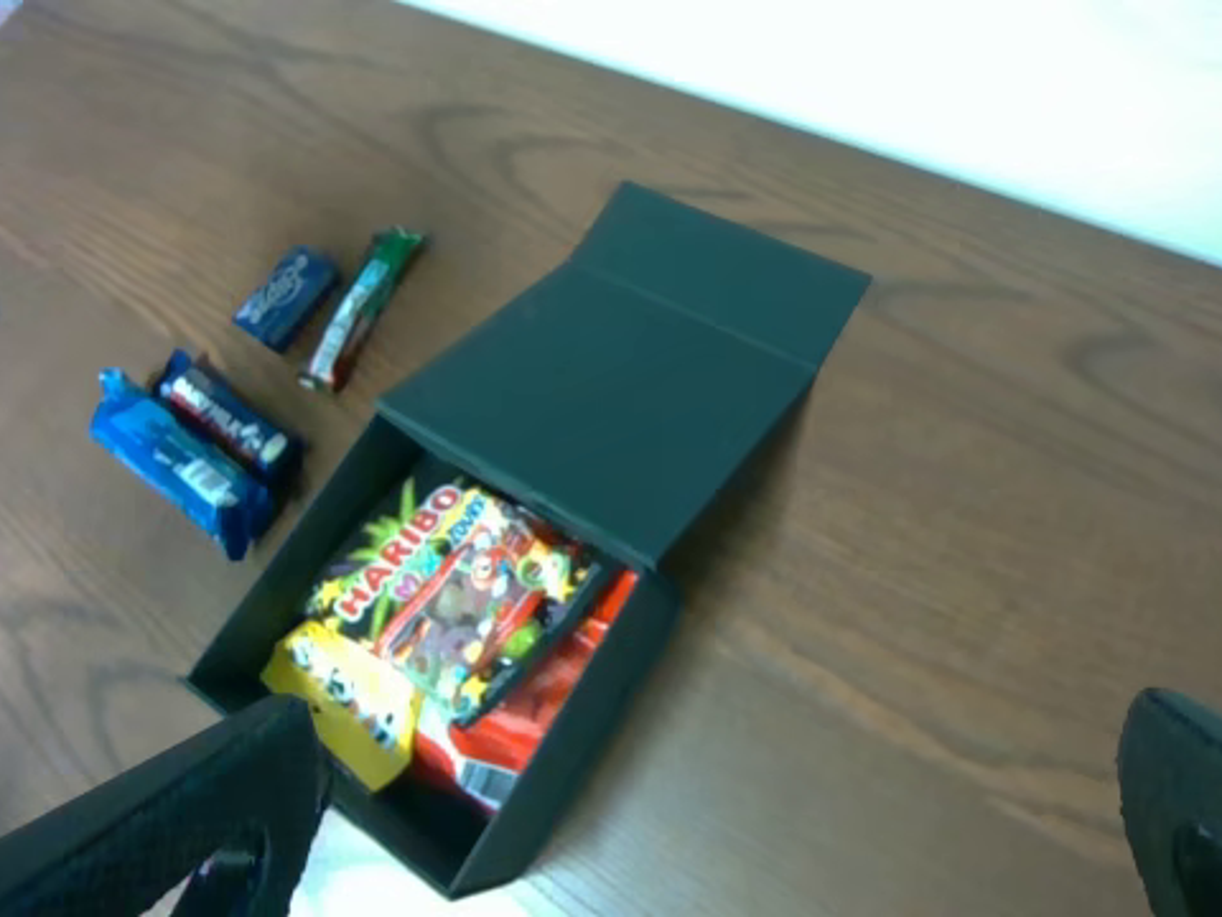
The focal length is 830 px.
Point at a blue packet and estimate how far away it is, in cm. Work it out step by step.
Position in the image: (182, 462)
Opposite edges: (153, 487), (198, 435)
Size in pixels = √((198 - 153)² + (487 - 435)²) = 69 px
Real size ≈ 4.3 cm
Depth = focal length · real size / size in pixels = 830 · 4.3 / 69 = 51.7 cm
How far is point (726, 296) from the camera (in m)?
0.561
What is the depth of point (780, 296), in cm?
55.4
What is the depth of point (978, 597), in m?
0.463
